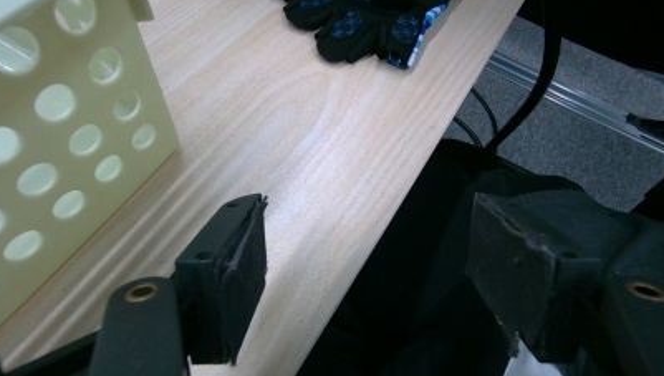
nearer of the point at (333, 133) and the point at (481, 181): the point at (333, 133)
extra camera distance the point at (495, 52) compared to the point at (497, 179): 73.4 cm
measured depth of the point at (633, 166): 88.0 cm
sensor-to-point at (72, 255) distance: 12.1 cm
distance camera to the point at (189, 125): 15.2 cm
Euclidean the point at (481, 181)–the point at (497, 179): 1.4 cm
